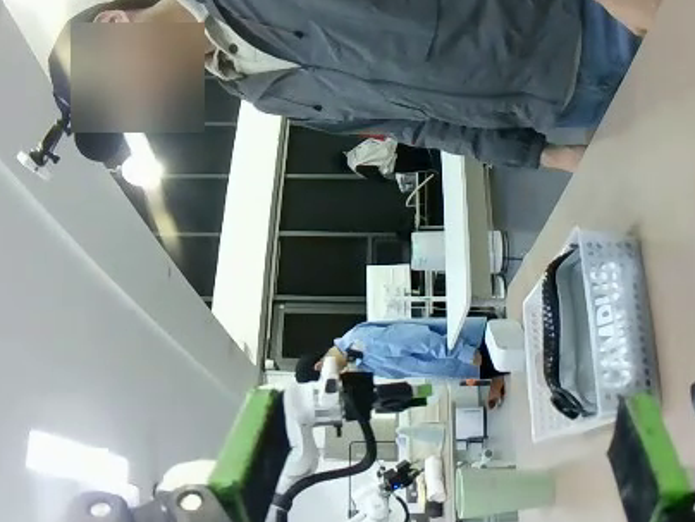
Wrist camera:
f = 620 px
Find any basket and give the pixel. (592,335)
